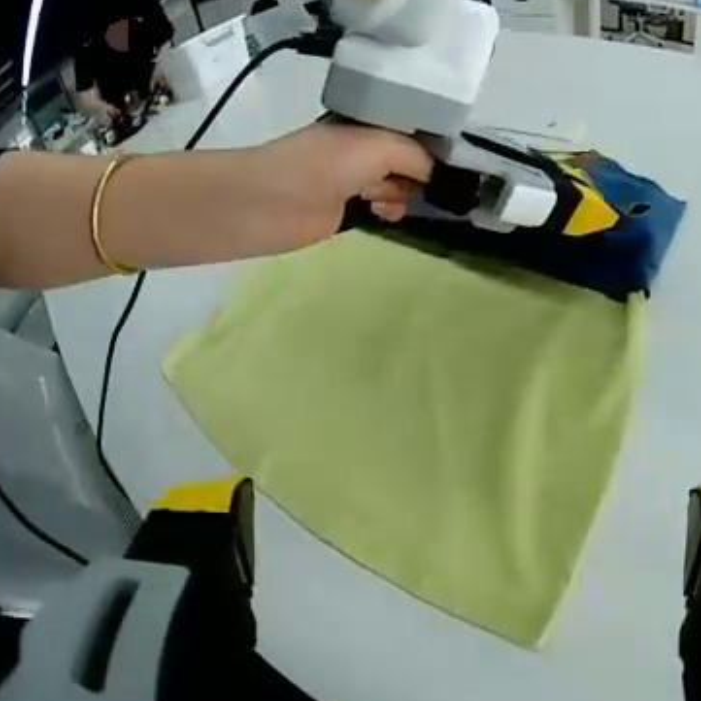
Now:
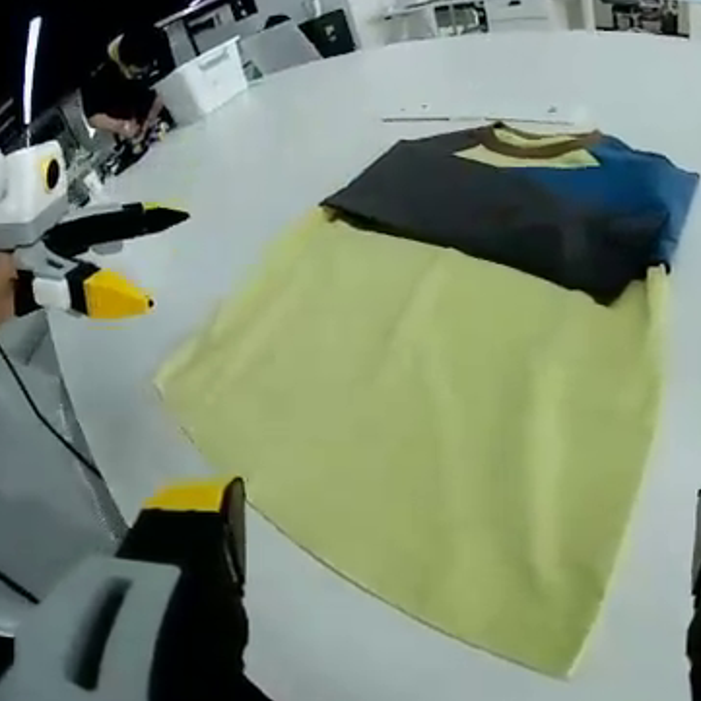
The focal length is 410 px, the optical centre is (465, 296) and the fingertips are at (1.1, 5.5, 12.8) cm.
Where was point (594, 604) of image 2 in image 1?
[562, 585]
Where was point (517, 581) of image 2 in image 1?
[496, 563]
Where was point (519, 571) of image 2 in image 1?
[498, 555]
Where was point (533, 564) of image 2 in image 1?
[511, 548]
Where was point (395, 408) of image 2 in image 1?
[392, 404]
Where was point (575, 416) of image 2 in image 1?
[555, 418]
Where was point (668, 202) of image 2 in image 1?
[654, 229]
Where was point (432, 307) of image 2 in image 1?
[429, 313]
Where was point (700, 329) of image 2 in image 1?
[672, 351]
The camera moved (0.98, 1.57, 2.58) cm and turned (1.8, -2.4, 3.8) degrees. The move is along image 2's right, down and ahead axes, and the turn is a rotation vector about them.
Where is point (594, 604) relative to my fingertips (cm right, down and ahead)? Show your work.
Match in image 1: (562, 585)
Lens distortion: too large to triangulate
Depth by eye ≈ 13.6 cm
Right of the camera ≈ 5.7 cm
Down from the camera ≈ 13.5 cm
From the fingertips = (right, down, depth) − fingertips = (5.7, 13.5, 13.6) − (1.1, 5.5, 12.8) = (4.6, 8.0, 0.8) cm
Between the fingers? no
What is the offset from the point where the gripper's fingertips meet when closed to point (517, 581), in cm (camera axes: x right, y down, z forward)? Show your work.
Match in image 1: (496, 563)
Lens distortion: noticeable, but triangulation still works here
Corrected for the turn = (496, 563) rotated by (-1.8, 2.4, -3.8) degrees = (533, 580)
Disparity in x = 533 − 517 = 16 px
Pixels from centre = 533 − 465 = 68 px
Depth = (focal length × move right − pixels from centre × move ahead) / disparity = (410 × 0.98 − 68 × 2.58) / 16 = (401.8 − 175.44) / 16 = 226.36 / 16 = 14.1 cm
Right of the camera ≈ 2.2 cm
Down from the camera ≈ 12.0 cm
From the fingertips = (right, down, depth) − fingertips = (2.2, 12.0, 14.1) − (1.1, 5.5, 12.8) = (1.1, 6.5, 1.3) cm
Between the fingers? no
